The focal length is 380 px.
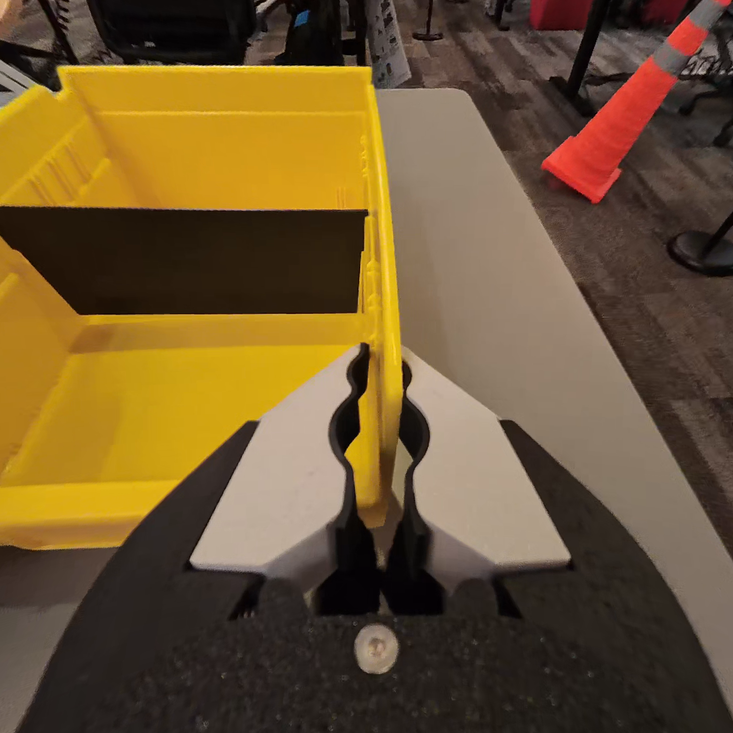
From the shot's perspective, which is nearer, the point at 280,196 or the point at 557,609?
the point at 557,609

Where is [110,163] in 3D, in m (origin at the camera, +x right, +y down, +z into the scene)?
(-0.190, -0.149, 0.301)

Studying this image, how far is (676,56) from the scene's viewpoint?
128.1 cm

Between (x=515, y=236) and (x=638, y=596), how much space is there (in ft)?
1.051

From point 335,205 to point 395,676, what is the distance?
34.2cm

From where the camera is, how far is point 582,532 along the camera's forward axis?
65 mm

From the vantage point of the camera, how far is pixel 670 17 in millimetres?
3373

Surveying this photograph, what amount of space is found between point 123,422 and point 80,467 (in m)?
0.029

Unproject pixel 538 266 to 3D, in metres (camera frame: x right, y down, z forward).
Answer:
(0.137, -0.078, 0.300)

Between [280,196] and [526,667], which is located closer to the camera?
[526,667]

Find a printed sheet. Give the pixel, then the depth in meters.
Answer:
(386, 33), 1.872 meters

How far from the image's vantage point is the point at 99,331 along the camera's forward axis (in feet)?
0.845

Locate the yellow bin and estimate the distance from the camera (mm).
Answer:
(206, 165), 315 mm

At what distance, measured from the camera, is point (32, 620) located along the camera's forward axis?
0.159 meters

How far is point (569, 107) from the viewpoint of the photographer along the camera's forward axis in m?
2.269

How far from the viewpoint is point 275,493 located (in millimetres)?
76

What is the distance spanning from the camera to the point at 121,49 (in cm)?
149.7

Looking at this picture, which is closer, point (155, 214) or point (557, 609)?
point (557, 609)

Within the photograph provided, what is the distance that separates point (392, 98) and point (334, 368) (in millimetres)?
544
